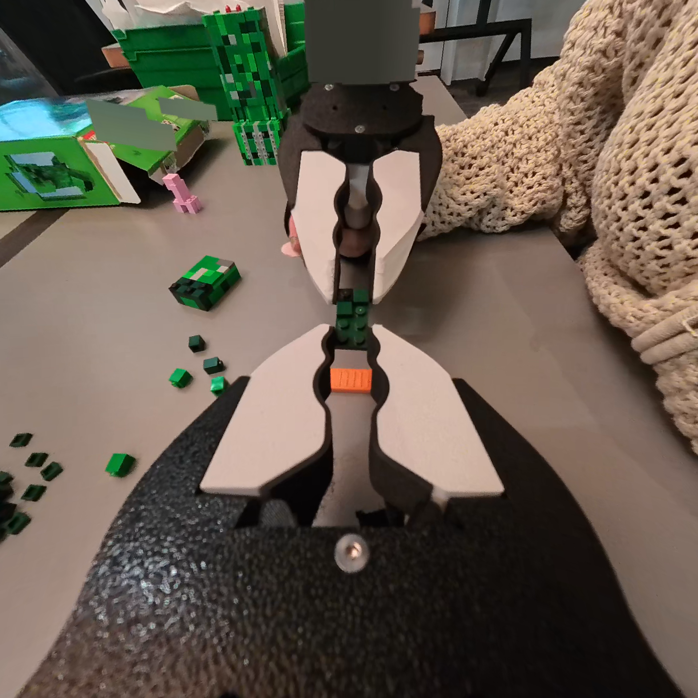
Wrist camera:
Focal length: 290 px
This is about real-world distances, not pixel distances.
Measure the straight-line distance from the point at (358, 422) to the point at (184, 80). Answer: approx. 70.5 cm
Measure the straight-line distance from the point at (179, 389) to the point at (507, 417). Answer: approx. 21.1 cm
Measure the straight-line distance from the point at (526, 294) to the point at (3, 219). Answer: approx. 62.3 cm
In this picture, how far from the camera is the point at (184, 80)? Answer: approx. 53.0 cm
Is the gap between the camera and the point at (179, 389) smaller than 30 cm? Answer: yes
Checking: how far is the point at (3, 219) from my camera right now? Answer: approx. 38.2 cm
